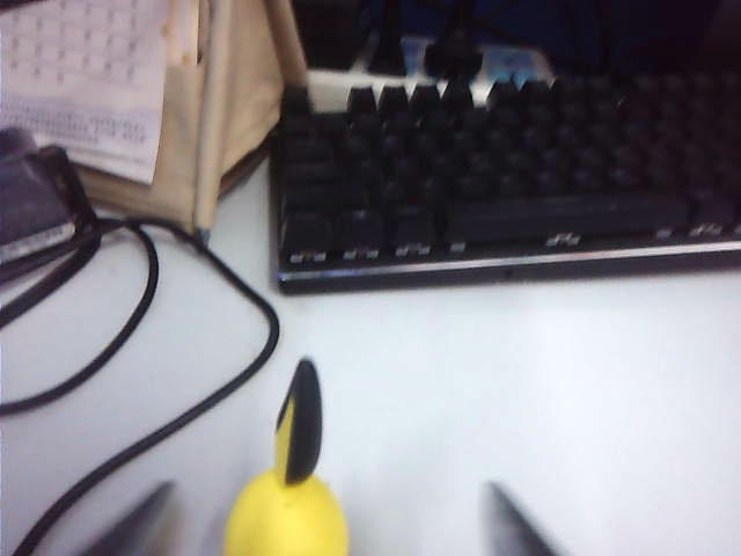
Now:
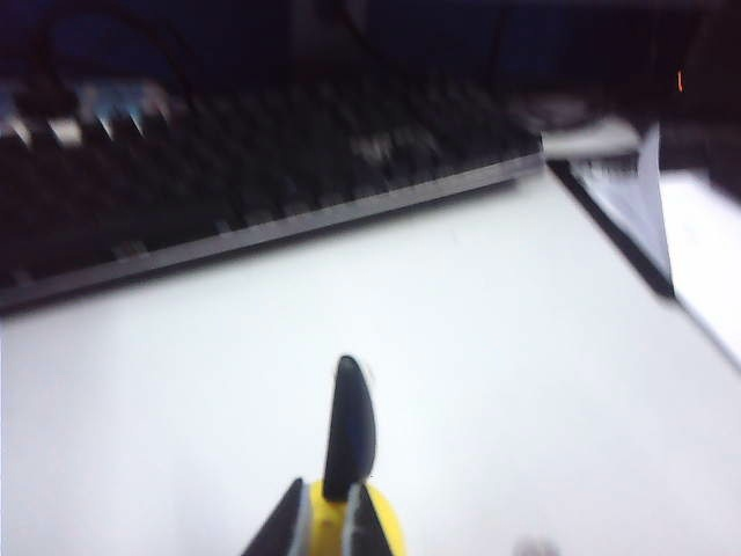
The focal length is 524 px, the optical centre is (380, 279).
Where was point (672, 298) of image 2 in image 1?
out of view
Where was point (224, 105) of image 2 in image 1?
[647, 84]
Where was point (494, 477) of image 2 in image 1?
out of view
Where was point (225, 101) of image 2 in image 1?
[647, 79]
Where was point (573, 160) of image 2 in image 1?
out of view
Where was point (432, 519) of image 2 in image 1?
out of view
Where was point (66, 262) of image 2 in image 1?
[502, 236]
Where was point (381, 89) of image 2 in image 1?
out of view
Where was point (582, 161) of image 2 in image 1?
out of view
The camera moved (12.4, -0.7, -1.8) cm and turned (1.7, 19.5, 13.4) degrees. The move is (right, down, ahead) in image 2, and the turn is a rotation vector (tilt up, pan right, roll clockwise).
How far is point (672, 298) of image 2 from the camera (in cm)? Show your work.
Match in image 1: out of view, so can't triangulate
Estimated depth ≈ 32.6 cm
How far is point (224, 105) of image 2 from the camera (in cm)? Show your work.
Match in image 1: (647, 84)
Lens distortion: small
With the camera's turn undone = (647, 84) rotated by (-1.7, -19.5, -13.4) degrees = (405, 87)
Parallax in x = 405 - 224 = 181 px
Pixels from centre = 405 - 380 = 25 px
Depth = (focal length · move right - pixels from centre · move ahead) / parallax = (524 · 12.4 - 25 · (-1.8)) / 181 = (6497.6 - (-45)) / 181 = 6542.6 / 181 = 36.1 cm
